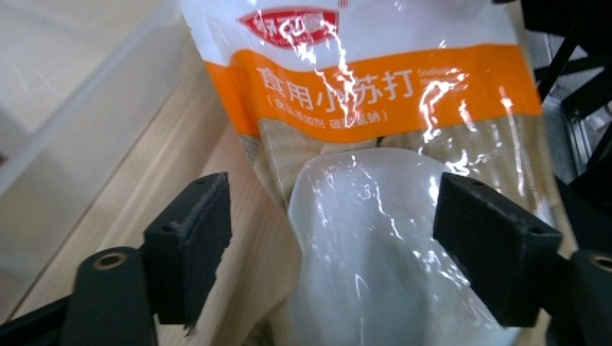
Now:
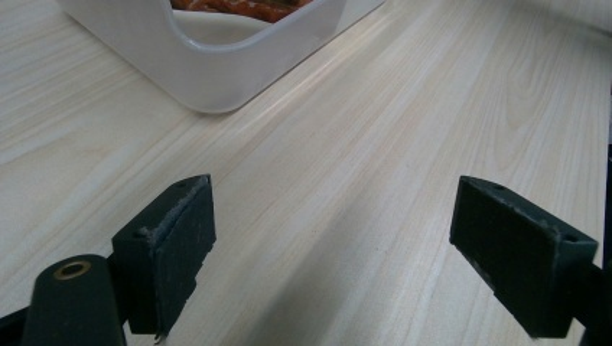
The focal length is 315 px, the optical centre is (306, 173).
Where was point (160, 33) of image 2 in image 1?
out of view
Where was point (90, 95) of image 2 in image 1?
out of view
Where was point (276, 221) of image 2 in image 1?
out of view
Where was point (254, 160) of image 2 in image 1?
out of view
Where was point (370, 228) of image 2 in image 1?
out of view
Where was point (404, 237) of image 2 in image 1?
out of view
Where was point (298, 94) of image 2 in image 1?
out of view
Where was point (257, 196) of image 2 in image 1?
out of view
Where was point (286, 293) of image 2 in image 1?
out of view
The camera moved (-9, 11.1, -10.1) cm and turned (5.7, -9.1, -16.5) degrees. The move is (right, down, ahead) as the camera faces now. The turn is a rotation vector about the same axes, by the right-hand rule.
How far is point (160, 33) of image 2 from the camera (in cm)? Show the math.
Match in image 1: out of view, so can't triangulate
Estimated depth ≈ 12.1 cm
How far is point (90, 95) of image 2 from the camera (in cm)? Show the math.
Match in image 1: out of view, so can't triangulate
Estimated depth ≈ 15.9 cm
